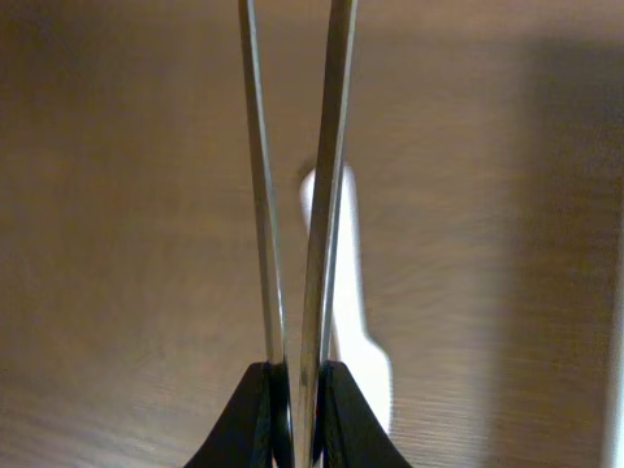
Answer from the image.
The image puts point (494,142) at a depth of 23.1cm.
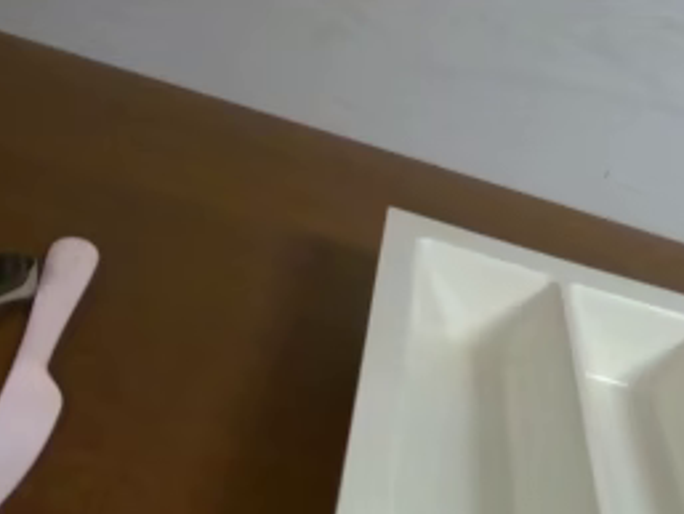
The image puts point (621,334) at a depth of 42.9cm.
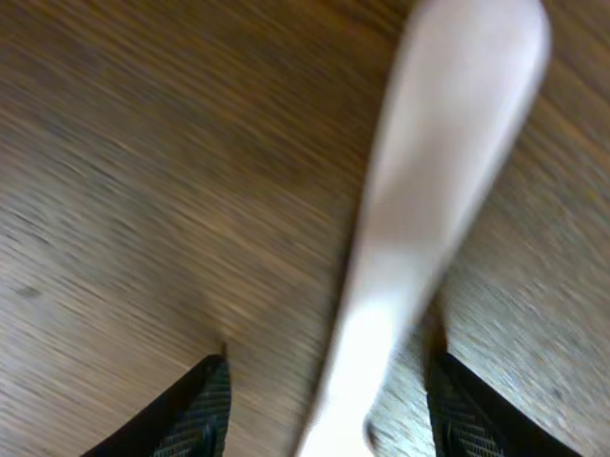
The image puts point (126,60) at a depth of 7.9cm.
